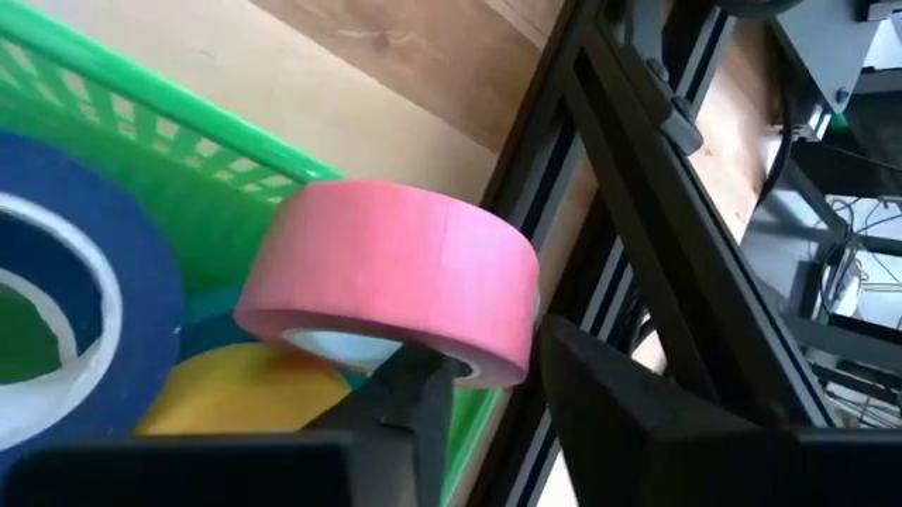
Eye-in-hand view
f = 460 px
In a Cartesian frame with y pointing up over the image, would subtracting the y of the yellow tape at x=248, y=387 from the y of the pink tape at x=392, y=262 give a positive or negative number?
positive
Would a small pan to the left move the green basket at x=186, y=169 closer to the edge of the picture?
no
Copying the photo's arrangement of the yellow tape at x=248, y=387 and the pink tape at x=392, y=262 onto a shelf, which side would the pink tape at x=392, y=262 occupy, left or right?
right
